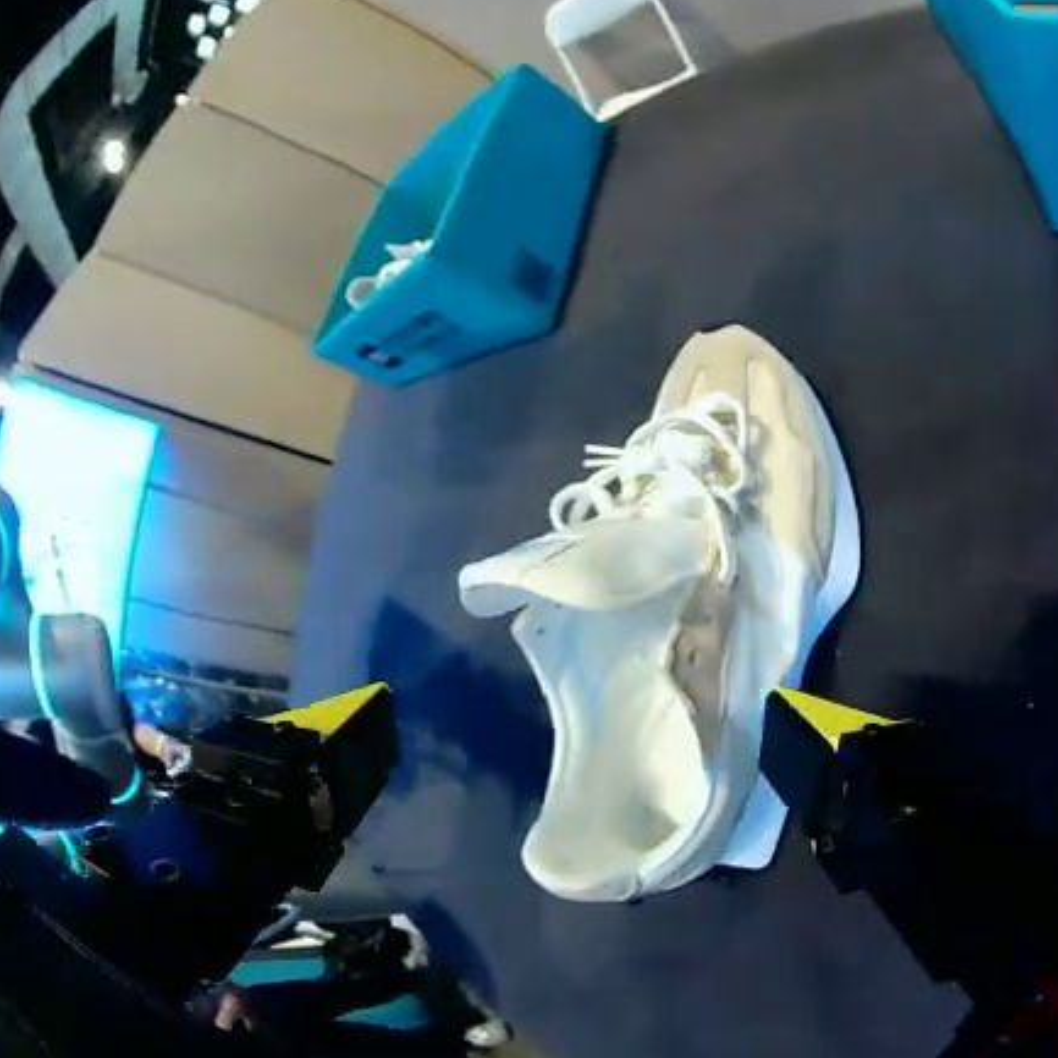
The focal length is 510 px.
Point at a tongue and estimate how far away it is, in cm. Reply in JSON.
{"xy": [607, 565], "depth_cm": 14.9}
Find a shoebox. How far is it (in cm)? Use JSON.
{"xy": [499, 189], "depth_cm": 39.6}
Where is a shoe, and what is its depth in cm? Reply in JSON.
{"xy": [682, 585], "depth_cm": 16.5}
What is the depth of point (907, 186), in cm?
23.2
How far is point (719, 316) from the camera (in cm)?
32.2
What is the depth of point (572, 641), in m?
0.216
